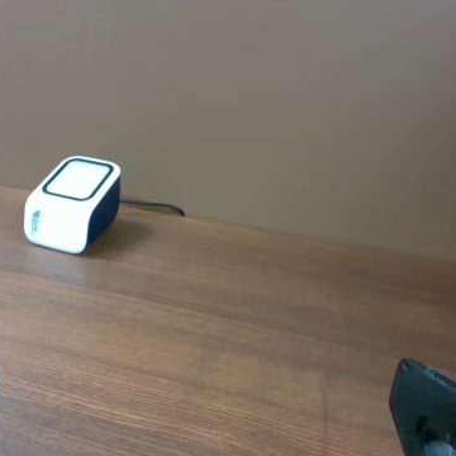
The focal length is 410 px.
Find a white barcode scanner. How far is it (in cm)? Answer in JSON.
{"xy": [72, 203], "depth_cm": 49.6}
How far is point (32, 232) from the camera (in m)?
0.513
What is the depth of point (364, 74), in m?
0.521
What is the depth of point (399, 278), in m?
0.539
